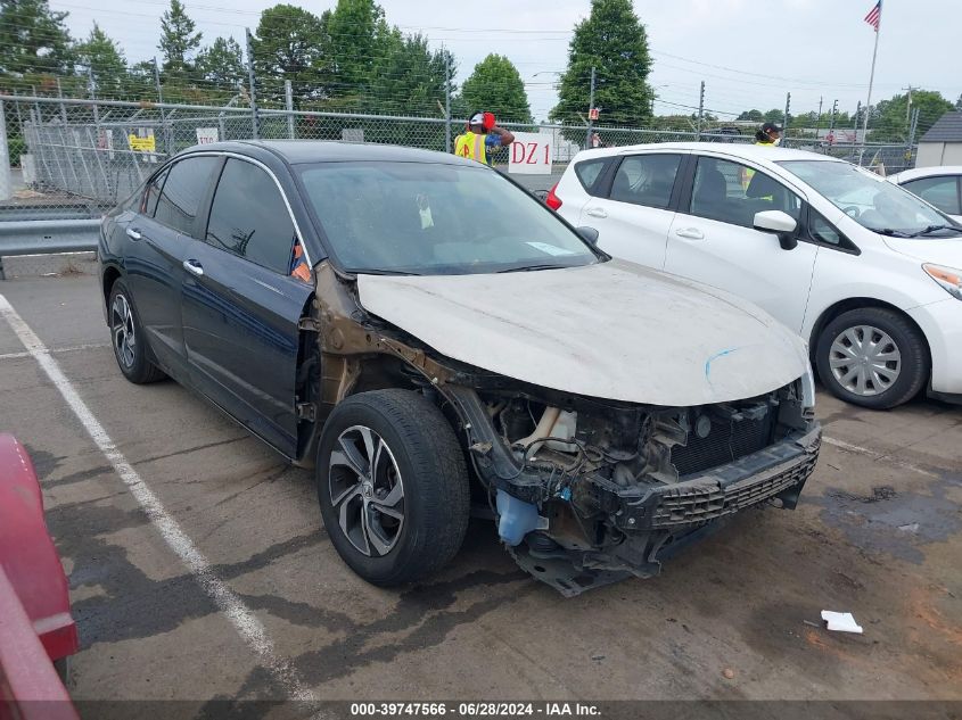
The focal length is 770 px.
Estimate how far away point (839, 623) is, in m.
2.977
